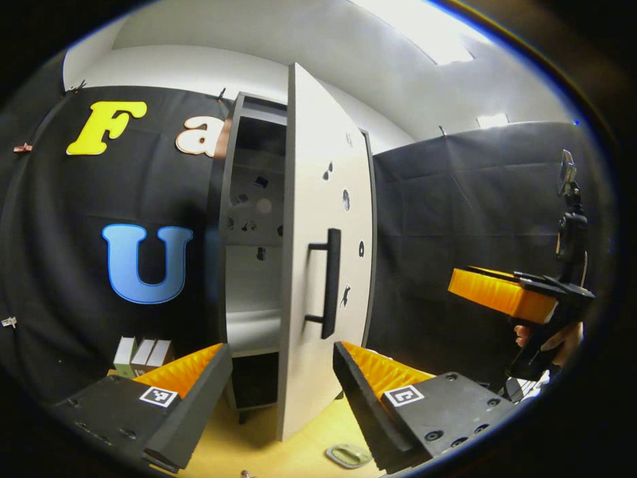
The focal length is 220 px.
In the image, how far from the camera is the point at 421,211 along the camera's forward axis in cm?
125.8

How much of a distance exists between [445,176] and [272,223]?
1138 millimetres

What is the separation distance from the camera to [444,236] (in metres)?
1.149

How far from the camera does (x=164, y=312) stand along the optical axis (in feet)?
1.889

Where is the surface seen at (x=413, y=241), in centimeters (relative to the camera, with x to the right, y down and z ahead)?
(59.9, 1.1, 127.2)

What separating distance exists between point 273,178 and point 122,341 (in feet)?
2.536

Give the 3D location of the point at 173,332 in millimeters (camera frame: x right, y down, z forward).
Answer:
(-504, 386, 586)

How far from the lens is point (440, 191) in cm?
118.7

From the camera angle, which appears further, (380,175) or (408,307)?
(380,175)

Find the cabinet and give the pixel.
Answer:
(251, 219)

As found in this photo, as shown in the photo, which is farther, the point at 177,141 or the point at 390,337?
the point at 390,337

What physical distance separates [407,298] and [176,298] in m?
1.237

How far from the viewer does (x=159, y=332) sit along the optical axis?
0.549 meters

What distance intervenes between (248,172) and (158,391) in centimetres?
74.3

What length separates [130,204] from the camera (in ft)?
1.712

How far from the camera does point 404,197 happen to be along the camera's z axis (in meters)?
1.337

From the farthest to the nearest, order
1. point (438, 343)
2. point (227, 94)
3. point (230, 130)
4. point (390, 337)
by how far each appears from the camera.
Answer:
point (390, 337) > point (438, 343) > point (227, 94) > point (230, 130)

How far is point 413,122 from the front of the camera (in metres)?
2.091
